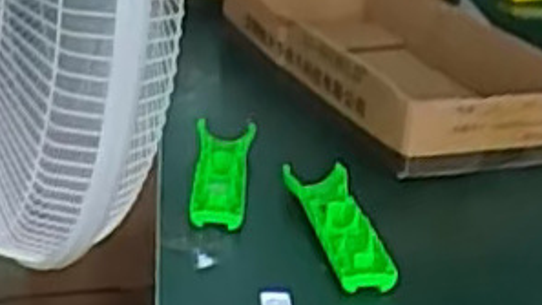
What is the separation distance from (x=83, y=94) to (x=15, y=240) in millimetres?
144

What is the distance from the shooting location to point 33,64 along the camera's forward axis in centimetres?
49.6

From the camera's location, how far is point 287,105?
1041mm

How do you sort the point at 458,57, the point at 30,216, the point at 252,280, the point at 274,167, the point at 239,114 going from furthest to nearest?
the point at 458,57
the point at 239,114
the point at 274,167
the point at 252,280
the point at 30,216

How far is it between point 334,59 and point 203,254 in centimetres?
28.9

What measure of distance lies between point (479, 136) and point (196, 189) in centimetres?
27.2

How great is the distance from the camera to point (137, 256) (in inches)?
55.53

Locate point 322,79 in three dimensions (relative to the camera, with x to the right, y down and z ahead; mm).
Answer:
(51, -73, 1074)

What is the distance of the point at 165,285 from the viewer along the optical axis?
2.624 feet

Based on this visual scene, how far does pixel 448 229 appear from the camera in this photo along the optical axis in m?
0.98

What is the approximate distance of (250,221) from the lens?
86.4cm

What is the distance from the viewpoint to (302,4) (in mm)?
1366

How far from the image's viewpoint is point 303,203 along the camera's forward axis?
0.89 metres

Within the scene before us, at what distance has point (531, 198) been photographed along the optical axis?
0.99m

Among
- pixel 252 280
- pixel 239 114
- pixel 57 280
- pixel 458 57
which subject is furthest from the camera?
pixel 57 280

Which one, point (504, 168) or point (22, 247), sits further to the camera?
point (504, 168)

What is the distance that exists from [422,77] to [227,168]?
1.540 ft

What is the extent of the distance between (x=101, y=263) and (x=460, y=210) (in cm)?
59.1

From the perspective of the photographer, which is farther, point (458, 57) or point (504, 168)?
point (458, 57)

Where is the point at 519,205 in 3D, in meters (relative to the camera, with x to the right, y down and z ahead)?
(0.223, 0.047, 0.985)

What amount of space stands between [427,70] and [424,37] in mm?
43

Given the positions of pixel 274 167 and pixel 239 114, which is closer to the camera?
pixel 274 167

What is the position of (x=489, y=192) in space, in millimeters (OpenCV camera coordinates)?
(199, 36, 993)
